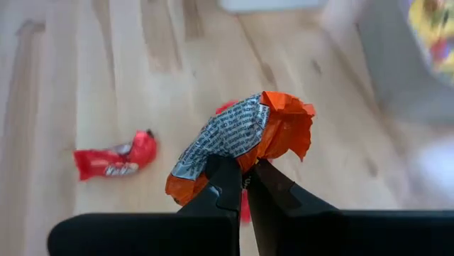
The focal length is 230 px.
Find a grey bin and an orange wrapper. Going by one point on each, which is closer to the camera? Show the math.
Grey bin: at (413, 94), depth ≈ 23.4 cm
Orange wrapper: at (260, 128), depth ≈ 9.6 cm
Compare the depths: 9.6 < 23.4
Closer: orange wrapper
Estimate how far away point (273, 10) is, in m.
0.35
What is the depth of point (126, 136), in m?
0.26
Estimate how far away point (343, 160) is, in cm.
25.1
